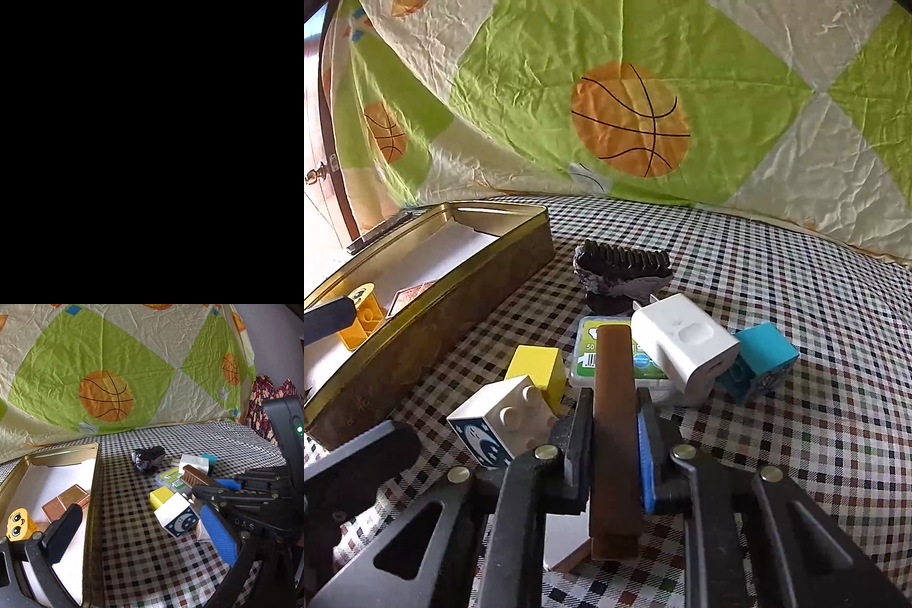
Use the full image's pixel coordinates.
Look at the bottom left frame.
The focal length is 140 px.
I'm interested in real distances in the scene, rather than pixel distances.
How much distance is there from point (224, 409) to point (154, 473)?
506mm

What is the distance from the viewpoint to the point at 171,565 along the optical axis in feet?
0.39

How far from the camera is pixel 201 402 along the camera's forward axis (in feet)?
1.66

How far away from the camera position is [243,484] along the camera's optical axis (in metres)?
0.15

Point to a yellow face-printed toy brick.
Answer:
(20,525)

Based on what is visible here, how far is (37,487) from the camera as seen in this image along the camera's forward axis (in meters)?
0.21

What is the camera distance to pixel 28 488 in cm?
19.9

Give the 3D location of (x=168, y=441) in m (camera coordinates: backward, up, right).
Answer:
(-0.404, 0.042, 0.048)

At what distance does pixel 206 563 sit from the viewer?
0.12 meters

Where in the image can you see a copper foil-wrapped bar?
(66, 501)

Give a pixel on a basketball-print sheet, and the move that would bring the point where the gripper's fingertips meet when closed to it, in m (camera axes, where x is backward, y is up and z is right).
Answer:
[106,395], offset (-0.234, 0.214, -0.116)

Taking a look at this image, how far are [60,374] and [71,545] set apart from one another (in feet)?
1.27

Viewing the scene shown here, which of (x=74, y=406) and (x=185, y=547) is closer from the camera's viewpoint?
(x=185, y=547)

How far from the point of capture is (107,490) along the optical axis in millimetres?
228

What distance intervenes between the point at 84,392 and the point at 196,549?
419mm

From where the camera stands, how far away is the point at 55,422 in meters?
0.34

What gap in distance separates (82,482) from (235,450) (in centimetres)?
39.5

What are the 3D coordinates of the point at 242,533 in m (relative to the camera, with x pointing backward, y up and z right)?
(-0.063, -0.044, 0.055)

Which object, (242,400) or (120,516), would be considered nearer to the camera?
(120,516)

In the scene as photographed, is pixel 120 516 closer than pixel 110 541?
No
